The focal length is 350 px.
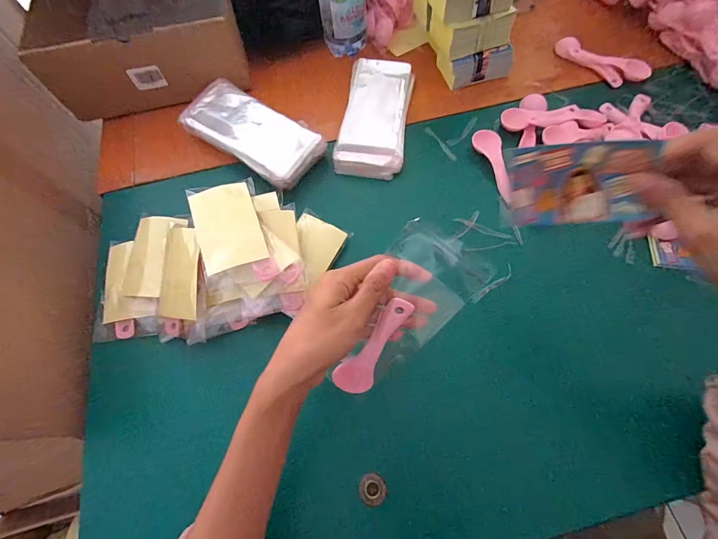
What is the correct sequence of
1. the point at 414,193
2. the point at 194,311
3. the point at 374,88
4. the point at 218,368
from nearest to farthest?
the point at 194,311 < the point at 218,368 < the point at 414,193 < the point at 374,88

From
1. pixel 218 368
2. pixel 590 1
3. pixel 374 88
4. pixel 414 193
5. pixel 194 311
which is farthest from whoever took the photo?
pixel 590 1

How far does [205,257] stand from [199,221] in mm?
42

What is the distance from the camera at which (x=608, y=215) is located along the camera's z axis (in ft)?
0.809

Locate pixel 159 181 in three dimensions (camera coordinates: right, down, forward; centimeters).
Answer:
(-26.6, -11.7, 46.5)

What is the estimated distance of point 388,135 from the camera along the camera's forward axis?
46.2 centimetres

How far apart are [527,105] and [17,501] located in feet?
3.478

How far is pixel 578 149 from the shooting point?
23.8 centimetres

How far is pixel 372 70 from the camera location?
51.2 cm

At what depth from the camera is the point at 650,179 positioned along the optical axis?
0.226 meters

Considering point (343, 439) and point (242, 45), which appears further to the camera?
point (242, 45)

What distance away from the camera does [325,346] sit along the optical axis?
234 millimetres

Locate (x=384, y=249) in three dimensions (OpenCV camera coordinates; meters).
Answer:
(0.031, -0.024, 0.426)

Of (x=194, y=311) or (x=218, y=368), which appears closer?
(x=194, y=311)

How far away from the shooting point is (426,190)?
445 millimetres

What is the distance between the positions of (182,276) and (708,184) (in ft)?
1.365

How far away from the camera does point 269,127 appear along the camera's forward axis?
0.449 m

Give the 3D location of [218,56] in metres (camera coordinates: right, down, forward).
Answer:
(-0.203, -0.307, 0.502)

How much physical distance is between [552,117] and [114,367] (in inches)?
23.20

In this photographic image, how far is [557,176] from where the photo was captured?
0.819 feet

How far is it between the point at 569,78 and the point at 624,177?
1.214 feet

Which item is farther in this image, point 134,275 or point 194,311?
point 134,275

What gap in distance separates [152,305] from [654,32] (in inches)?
31.08
